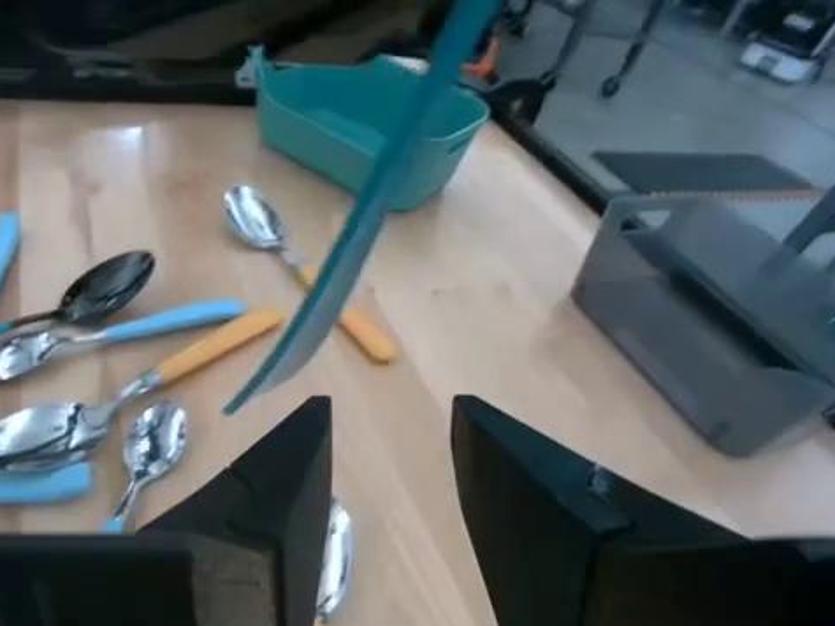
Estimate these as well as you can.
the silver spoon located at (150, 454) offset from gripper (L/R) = 10 cm left
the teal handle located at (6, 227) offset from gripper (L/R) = 24 cm left
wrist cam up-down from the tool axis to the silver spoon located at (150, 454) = 11 cm down
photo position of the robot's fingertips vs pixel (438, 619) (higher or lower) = higher
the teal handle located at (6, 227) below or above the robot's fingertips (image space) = above
